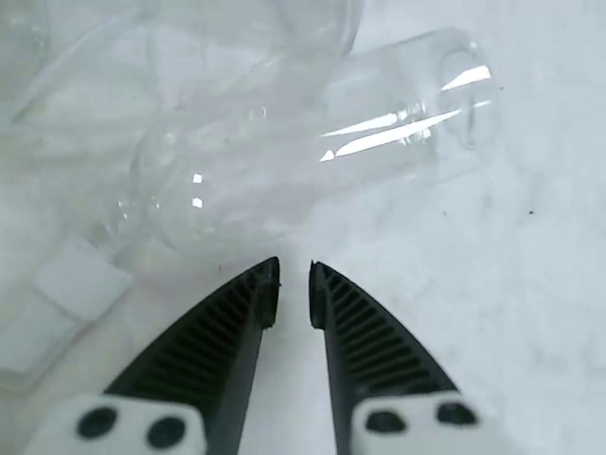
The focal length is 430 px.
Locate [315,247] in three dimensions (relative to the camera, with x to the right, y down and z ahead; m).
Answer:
(0.002, 0.007, 0.146)

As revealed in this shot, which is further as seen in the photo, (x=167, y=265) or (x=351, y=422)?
(x=167, y=265)

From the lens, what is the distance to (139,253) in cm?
14.3

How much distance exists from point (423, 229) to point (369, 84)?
55 mm

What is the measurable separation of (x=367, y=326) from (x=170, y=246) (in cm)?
7.4

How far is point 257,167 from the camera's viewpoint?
0.14 meters

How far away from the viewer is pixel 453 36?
15.7 centimetres

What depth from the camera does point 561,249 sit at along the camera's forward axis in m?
0.15

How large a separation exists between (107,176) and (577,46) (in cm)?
17.7

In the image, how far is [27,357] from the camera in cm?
13.5

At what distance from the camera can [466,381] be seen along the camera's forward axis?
0.472 feet

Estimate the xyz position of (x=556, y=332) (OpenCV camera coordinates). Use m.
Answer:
(0.085, 0.036, 0.148)

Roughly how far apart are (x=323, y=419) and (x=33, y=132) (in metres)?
0.14

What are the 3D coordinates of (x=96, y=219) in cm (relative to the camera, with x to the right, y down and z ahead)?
(-7.1, -0.3, 14.3)

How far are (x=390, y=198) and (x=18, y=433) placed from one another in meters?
0.14

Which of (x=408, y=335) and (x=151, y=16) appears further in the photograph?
(x=151, y=16)

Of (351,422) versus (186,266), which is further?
(186,266)

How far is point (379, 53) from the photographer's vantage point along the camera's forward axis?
0.15 metres

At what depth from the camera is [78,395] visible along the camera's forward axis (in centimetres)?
13.6

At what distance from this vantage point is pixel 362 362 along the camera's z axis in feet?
0.30

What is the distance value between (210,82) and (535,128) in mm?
118
